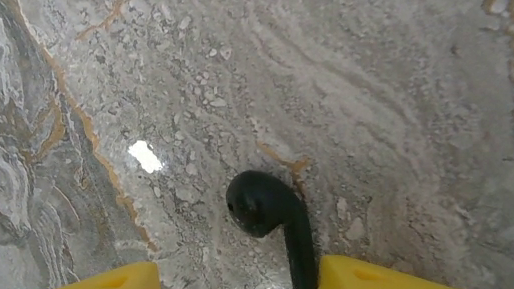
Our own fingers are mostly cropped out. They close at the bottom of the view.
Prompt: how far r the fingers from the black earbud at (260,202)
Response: 19 millimeters

